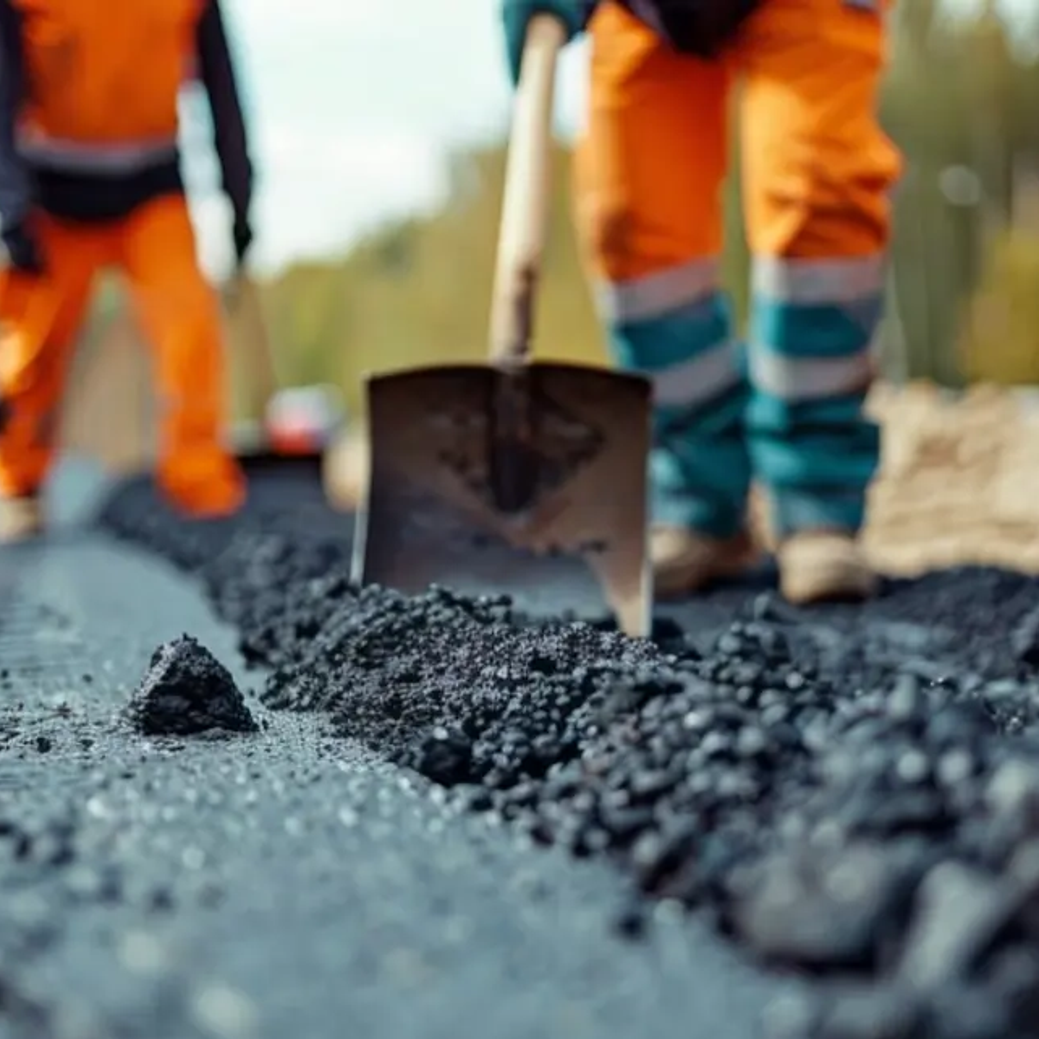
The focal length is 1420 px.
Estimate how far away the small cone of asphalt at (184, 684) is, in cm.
146.8
